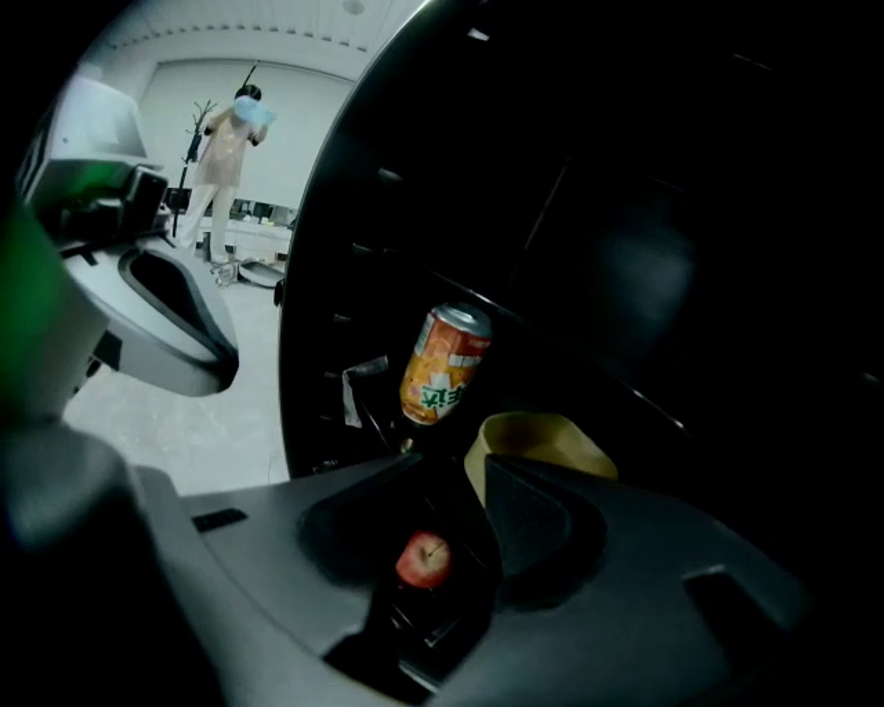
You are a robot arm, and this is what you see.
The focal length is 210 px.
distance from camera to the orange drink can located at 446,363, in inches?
6.7 in
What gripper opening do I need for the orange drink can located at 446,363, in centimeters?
5.8 cm
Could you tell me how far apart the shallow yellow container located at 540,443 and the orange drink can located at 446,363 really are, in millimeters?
162 mm
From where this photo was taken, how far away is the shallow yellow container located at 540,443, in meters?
0.226 m
